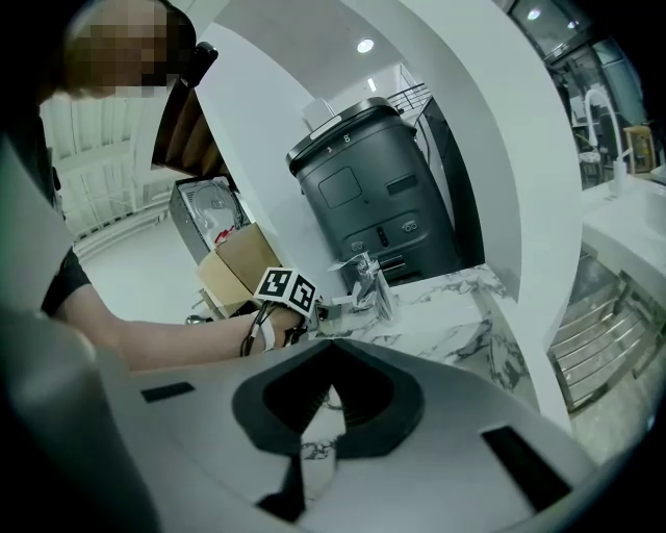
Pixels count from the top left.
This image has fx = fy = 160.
Operator: Check whether the spot at pixel (387, 224) lies at a greater depth than the spot at pixel (229, 230).
[A] Yes [B] No
Robot: [B] No
Operator: For this image, is the camera closer to the spot at pixel (321, 263) or not, when compared with the spot at pixel (285, 205)?
[A] Yes [B] No
Robot: [B] No
Operator: how much further is the spot at pixel (394, 293) than the spot at pixel (385, 283) from the cam
[A] 0.091 metres [B] 0.137 metres [C] 0.061 metres [D] 0.041 metres
Robot: [C] 0.061 metres
Operator: Measure the straight-line distance from the spot at pixel (394, 293) to the spot at pixel (229, 230).
[A] 1.200 metres [B] 0.724 metres
Robot: [A] 1.200 metres
Operator: Where along the depth axis is the spot at pixel (263, 297), counting from the camera?
[A] 0.244 metres [B] 0.368 metres [C] 0.161 metres
Robot: [A] 0.244 metres
Operator: Distance of the spot at pixel (321, 263) relative to the spot at pixel (387, 224)?
[A] 0.268 metres [B] 0.484 metres
Robot: [B] 0.484 metres
